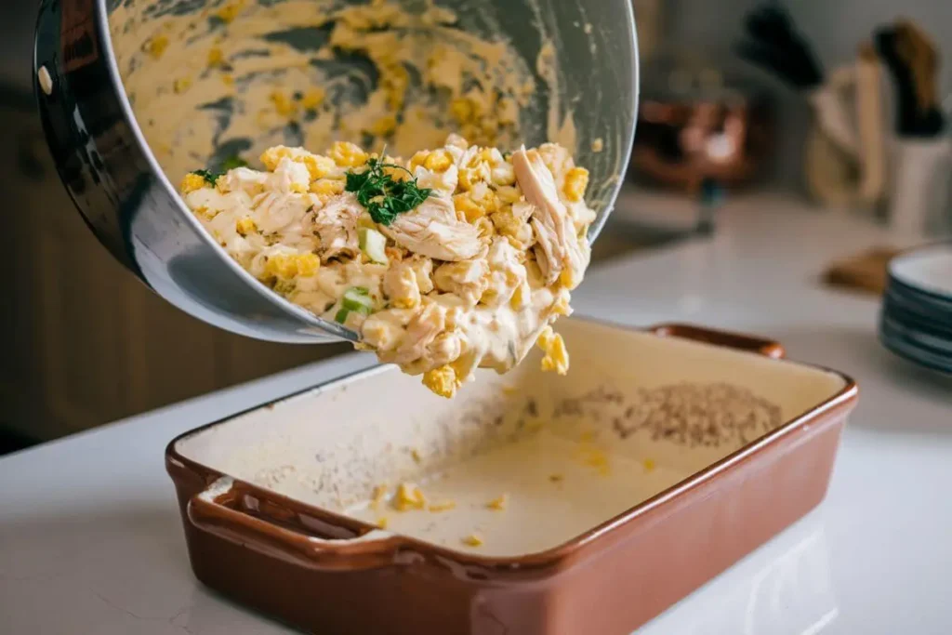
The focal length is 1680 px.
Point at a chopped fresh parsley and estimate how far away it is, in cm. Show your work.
Position in the image: (385, 191)
Edge pixels: (348, 179), (422, 202)
Apparent size = sqrt((422 - 348)^2 + (202 - 179)^2) = 77 px
Physical size ≈ 3.2 cm
Depth = focal length * physical size / apparent size = 1680 * 3.2 / 77 = 69.8 cm
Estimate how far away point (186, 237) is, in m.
0.594
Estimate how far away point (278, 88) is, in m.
0.817
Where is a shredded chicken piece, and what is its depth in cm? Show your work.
Position in the image: (548, 220)
Edge pixels: (523, 146), (573, 286)
Apparent size = sqrt((573 - 523)^2 + (286 - 146)^2) = 149 px
Physical size ≈ 6.3 cm
Depth = focal length * physical size / apparent size = 1680 * 6.3 / 149 = 71.0 cm
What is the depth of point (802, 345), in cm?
101.6
